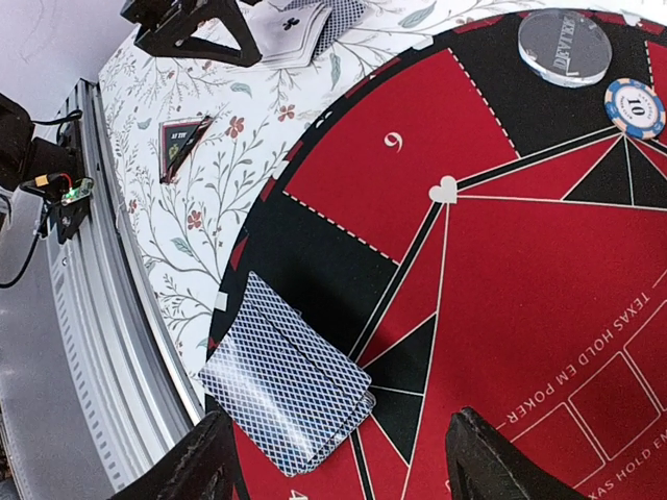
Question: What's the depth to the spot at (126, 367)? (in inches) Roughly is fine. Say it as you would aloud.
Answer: Ten inches.

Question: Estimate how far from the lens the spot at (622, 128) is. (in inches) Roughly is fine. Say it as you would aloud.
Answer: Six inches.

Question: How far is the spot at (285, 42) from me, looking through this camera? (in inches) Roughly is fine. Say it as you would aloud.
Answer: Ten inches.

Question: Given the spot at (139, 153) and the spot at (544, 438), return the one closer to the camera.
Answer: The spot at (544, 438).

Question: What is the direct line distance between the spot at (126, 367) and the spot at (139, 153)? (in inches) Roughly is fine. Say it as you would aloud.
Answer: Eight inches.

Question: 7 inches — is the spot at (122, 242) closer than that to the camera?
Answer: No.

